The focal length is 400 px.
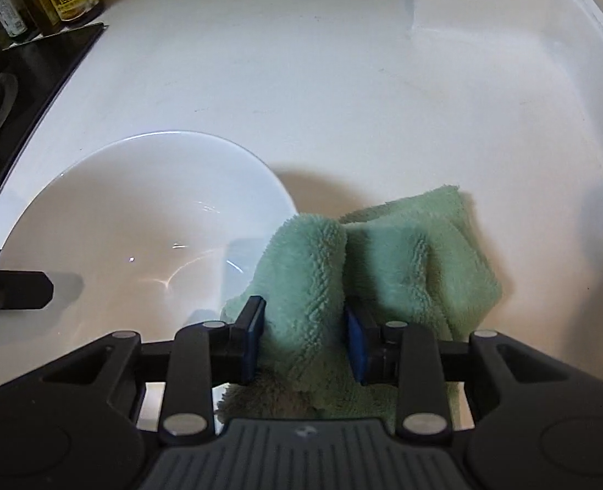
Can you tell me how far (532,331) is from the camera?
0.653ft

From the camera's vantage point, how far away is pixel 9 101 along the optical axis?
1.203ft

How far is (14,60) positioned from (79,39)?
0.404ft

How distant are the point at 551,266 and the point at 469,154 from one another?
94mm

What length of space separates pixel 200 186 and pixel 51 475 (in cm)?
17.8

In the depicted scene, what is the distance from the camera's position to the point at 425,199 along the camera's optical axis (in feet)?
0.78

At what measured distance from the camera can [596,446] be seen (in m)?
0.05

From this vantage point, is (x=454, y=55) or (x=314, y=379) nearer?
(x=314, y=379)

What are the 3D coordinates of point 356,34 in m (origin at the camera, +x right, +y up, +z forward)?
(0.050, 0.189, 0.337)

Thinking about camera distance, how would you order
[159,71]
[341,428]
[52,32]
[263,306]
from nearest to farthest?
[341,428] < [263,306] < [159,71] < [52,32]

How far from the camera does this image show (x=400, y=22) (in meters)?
0.34

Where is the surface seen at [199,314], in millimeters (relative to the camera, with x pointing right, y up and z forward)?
(-56, -39, 223)

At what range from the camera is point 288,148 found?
28.3 cm

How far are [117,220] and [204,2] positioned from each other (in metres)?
0.32

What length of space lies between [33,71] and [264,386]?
0.50 metres

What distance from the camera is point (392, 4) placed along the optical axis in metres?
0.36

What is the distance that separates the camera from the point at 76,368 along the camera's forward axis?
0.08m

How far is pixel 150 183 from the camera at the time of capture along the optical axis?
0.21 meters

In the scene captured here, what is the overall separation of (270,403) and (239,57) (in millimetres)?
318

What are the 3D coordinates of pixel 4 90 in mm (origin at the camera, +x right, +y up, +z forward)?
(-363, 178, 381)

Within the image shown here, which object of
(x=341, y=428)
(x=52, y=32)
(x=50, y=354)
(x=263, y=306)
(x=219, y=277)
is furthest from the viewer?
(x=52, y=32)

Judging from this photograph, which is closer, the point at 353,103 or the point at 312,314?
the point at 312,314
